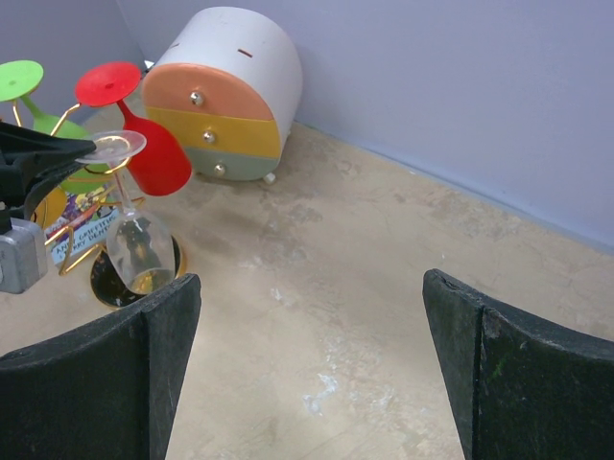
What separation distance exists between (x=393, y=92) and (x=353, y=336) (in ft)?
1.377

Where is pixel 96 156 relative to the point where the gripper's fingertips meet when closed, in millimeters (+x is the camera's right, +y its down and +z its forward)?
(-202, -89, 200)

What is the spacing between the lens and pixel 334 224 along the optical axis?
0.677 metres

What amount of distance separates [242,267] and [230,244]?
0.052 metres

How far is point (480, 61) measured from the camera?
0.539 m

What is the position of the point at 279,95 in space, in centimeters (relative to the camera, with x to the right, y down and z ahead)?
(-5.4, -22.1, 59.5)

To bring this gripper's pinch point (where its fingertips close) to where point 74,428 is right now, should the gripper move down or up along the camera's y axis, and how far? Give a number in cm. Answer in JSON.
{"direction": "down", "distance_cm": 2.1}

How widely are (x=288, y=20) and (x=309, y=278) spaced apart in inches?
17.80

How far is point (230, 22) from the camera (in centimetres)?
58.3

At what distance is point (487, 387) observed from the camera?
96 millimetres

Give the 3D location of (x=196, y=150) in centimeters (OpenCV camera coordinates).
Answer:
(-20.6, -14.8, 66.1)

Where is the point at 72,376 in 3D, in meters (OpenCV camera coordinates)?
(-0.046, 0.027, 0.071)

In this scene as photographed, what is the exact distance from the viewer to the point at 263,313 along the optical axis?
597 mm

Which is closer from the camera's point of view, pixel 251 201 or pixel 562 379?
pixel 562 379

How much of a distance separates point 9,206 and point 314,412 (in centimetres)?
42.8

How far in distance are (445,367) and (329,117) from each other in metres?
0.716

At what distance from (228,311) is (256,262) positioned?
0.097 meters

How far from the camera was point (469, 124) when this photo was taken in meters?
0.623

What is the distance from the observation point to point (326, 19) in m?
0.619

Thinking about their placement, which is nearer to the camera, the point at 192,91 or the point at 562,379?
the point at 562,379

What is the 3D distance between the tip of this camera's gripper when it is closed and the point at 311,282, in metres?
0.476

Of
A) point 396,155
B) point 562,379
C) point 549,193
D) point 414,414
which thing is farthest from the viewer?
point 396,155

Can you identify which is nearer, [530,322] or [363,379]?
[530,322]

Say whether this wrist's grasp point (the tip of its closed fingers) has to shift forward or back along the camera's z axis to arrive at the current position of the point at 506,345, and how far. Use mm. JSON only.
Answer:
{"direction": "back", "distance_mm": 63}

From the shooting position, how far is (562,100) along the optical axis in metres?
0.518

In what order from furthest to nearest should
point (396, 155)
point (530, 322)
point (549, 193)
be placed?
point (396, 155), point (549, 193), point (530, 322)

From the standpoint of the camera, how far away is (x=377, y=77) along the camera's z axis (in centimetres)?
64.9
